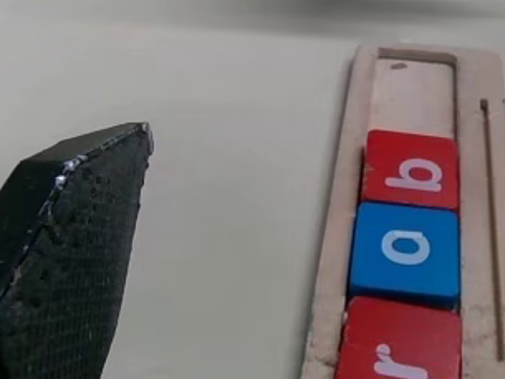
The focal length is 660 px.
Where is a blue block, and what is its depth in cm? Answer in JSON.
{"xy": [404, 247], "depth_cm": 19.8}
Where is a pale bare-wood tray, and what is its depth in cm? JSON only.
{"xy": [416, 90], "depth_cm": 26.6}
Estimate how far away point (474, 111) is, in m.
0.25
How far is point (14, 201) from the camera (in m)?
0.07
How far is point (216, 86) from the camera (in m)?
0.27
